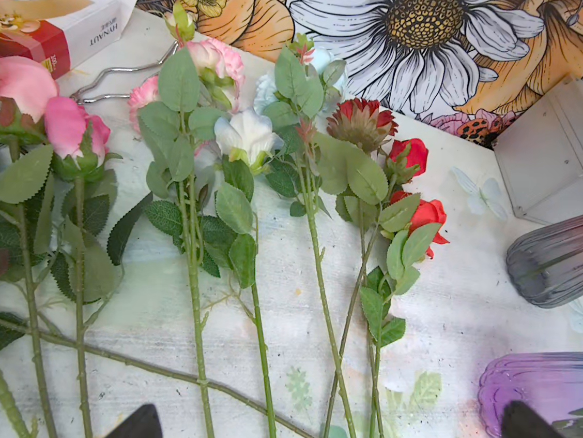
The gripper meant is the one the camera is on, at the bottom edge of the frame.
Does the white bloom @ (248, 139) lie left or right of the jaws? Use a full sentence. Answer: The white bloom @ (248, 139) lies to the gripper's left.
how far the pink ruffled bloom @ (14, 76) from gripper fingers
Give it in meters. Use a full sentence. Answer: The gap between the jaw tips and the pink ruffled bloom @ (14, 76) is about 0.337 meters.
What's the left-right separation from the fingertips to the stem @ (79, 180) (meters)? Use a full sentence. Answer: The left-right offset of the stem @ (79, 180) with respect to the end effector is 0.211 meters left.
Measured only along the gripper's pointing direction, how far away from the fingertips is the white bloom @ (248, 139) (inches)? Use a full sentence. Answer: The approach depth from the fingertips to the white bloom @ (248, 139) is about 11.2 inches.
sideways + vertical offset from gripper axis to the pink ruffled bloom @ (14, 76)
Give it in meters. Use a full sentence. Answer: To center the pink ruffled bloom @ (14, 76) on the tool axis, the gripper moves 0.245 meters left and 0.065 meters up.
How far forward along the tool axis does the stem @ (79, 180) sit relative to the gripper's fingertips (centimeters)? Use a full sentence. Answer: The axial distance from the jaws to the stem @ (79, 180) is 21.0 centimeters.
